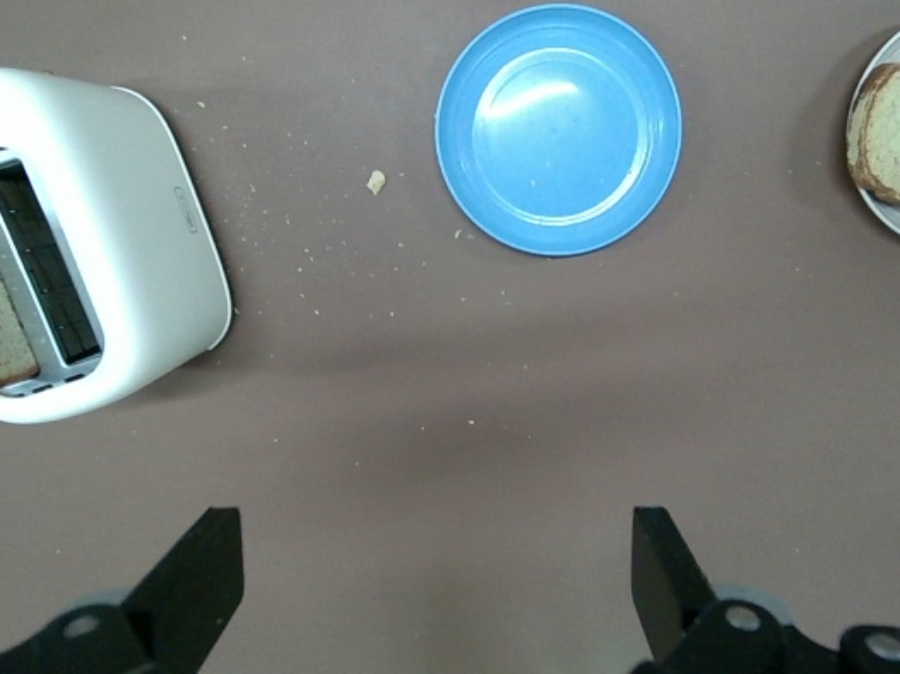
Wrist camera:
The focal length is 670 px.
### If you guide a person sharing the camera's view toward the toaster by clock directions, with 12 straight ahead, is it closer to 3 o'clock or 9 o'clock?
9 o'clock.

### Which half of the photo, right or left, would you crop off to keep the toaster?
Right.

